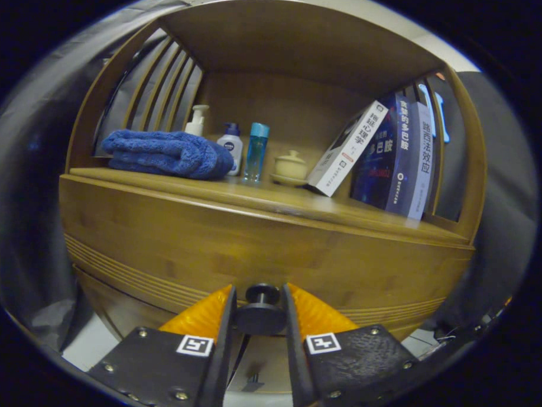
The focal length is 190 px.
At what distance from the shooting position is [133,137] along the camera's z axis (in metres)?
0.191

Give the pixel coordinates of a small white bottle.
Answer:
[232,148]

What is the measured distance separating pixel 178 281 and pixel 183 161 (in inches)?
5.48

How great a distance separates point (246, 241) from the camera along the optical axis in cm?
13.2

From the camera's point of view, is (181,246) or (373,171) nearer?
(181,246)

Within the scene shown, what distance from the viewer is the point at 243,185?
233mm

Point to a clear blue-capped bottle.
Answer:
(256,151)

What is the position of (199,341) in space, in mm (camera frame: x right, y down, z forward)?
(-30, 68, 58)

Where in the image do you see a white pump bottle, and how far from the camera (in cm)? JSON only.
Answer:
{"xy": [197, 120], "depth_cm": 38.7}

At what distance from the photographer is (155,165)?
190 mm

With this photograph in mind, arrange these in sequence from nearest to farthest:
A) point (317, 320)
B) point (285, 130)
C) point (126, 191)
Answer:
point (317, 320), point (126, 191), point (285, 130)

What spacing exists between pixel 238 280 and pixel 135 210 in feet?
0.348

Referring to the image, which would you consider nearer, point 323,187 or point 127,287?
point 127,287

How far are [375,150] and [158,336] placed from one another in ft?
1.446

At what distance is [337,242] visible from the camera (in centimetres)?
13.3

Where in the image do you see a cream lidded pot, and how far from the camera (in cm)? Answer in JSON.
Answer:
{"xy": [291, 167], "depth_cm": 37.1}

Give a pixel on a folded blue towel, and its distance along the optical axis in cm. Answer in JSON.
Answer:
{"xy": [164, 154], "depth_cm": 18.8}

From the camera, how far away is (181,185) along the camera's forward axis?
0.143 metres

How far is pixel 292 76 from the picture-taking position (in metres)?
0.433

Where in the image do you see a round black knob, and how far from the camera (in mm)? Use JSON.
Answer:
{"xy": [260, 313], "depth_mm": 104}

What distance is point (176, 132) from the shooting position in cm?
19.8

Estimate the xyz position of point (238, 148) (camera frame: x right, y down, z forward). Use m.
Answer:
(-0.070, -0.140, 0.407)

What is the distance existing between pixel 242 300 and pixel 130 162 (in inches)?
8.63
